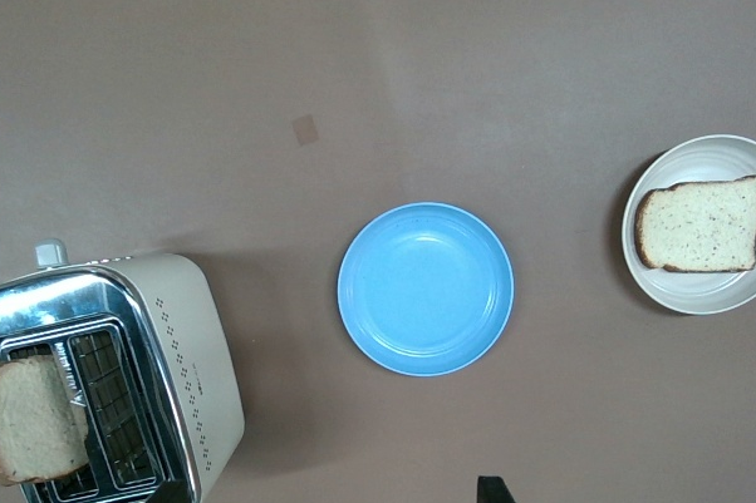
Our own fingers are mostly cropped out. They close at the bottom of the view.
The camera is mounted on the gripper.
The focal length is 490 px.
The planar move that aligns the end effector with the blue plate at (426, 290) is 3.1 inches to the right and 1.7 inches up.
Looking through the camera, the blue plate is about 22.3 inches away.
